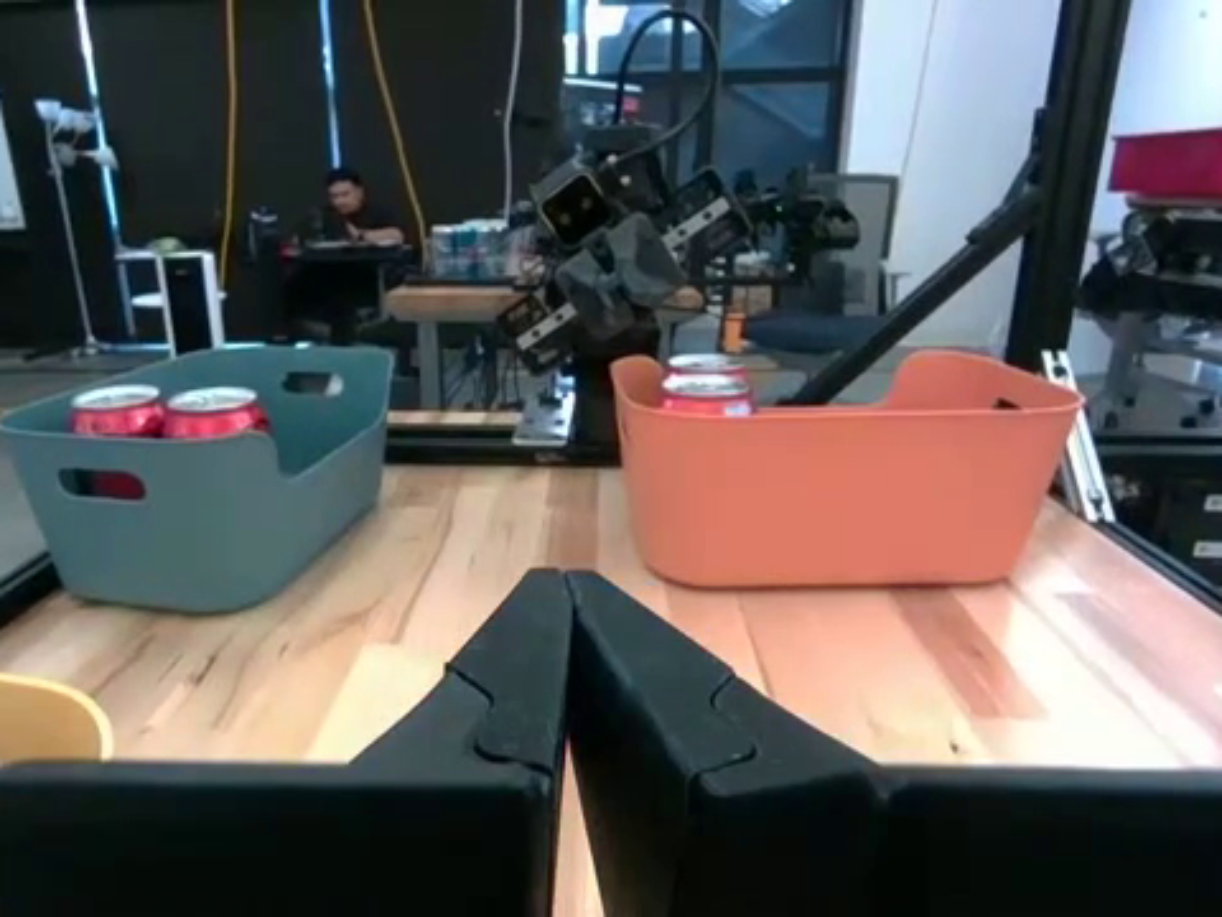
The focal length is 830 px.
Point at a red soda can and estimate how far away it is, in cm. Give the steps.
Location: (711, 396)
Edge pixels: (665, 396), (749, 396)
Span in pixels = 749 - 665 = 84 px
Actual span ~ 5.3 cm
Depth = focal length * actual span / span in pixels = 830 * 5.3 / 84 = 52.4 cm
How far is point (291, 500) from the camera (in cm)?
52.7
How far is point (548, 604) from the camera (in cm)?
9.3
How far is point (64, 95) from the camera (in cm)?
403.7
